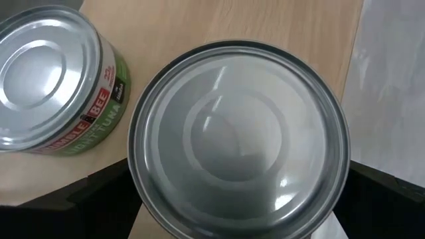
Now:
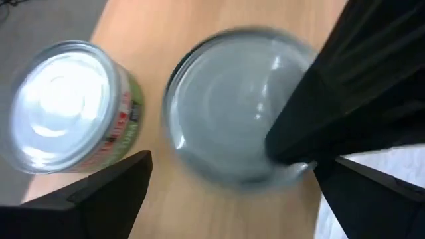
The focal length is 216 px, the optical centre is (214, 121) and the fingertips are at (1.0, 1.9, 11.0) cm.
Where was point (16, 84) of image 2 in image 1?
out of view
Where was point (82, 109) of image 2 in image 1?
[60, 80]
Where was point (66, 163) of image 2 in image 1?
[31, 142]
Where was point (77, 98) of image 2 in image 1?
[56, 66]
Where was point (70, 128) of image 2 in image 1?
[43, 101]
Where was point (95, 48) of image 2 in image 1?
[83, 19]
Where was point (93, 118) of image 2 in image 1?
[71, 92]
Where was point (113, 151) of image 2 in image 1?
[90, 133]
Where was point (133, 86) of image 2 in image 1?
[119, 63]
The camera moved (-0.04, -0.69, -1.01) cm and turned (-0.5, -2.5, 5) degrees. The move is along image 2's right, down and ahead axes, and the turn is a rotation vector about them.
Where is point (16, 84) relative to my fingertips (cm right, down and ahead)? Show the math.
Same point in image 1: out of view, so can't triangulate
Depth by eye ≈ 12.7 cm
Right of the camera ≈ -11.8 cm
Down from the camera ≈ -2.2 cm
From the fingertips = (right, down, depth) - fingertips = (-11.8, -2.2, 12.7) - (1.0, 1.9, 11.0) = (-12.8, -4.1, 1.7) cm
Is that point where the fingertips would close? no
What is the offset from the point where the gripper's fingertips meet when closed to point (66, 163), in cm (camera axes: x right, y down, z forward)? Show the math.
Same point in image 1: (31, 142)
Lens distortion: small
Without the rotation = (31, 142) rotated by (0.5, 2.5, -5) degrees = (49, 154)
Disparity in x = 49 - 66 = -17 px
Pixels from centre = 49 - 214 = -165 px
Depth = (focal length * move right - pixels from centre * move ahead) / disparity = (216 * (-0.04) - (-165) * (-1.01)) / (-17) = (-8.64 - 166.65) / (-17) = -175.29 / (-17) = 10.3 cm
Right of the camera = (x - centre x) * depth / focal length = (66 - 214) * 10.3 / 216 = -7.1 cm
Down from the camera = (y - centre y) * depth / focal length = (163 - 121) * 10.3 / 216 = 2.0 cm
From the fingertips = (right, down, depth) - fingertips = (-7.1, 2.0, 10.3) - (1.0, 1.9, 11.0) = (-8.1, 0.1, -0.7) cm
Is that point where the fingertips would close? no
